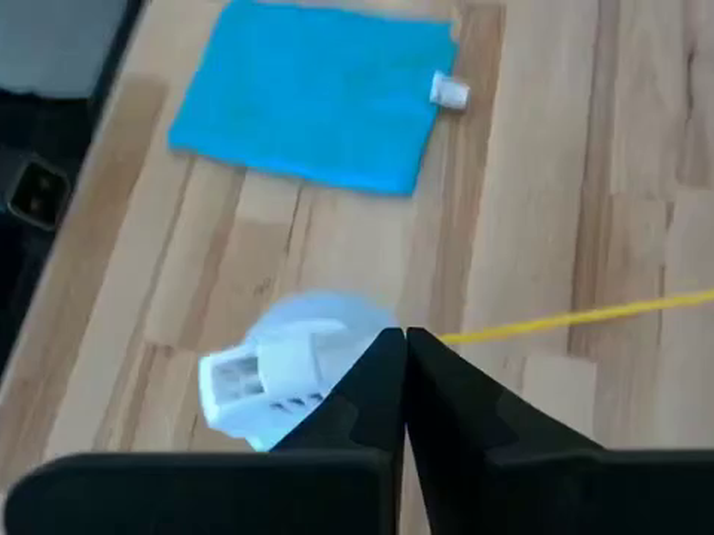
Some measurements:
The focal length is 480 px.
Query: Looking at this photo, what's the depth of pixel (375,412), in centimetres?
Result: Pixel (375,412) sits about 6.6 centimetres away.
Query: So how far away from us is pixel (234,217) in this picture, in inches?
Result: It's roughly 14.3 inches from the lens.
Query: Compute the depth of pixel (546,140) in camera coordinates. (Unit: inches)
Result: Maybe 13.7 inches.
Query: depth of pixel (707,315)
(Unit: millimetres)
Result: About 302 millimetres.
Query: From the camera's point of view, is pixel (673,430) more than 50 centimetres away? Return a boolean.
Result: false
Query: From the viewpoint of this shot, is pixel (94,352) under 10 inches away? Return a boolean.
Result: false
